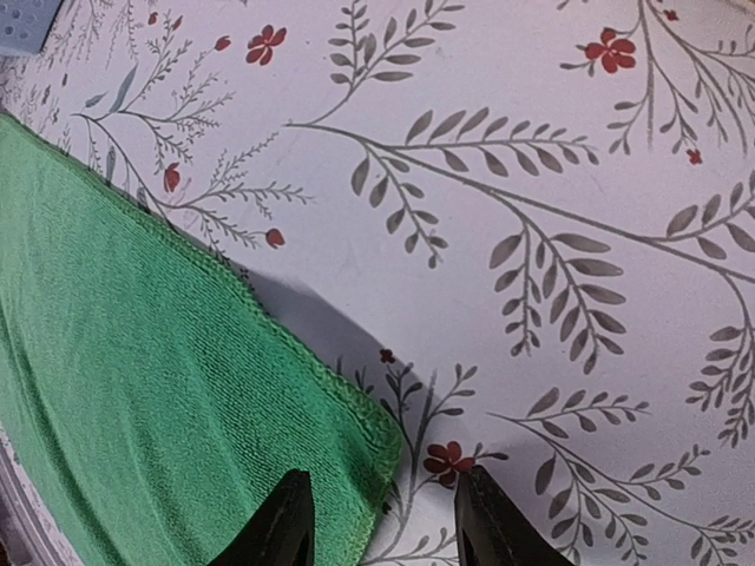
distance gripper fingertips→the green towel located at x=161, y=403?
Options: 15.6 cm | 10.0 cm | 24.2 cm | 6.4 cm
10.0 cm
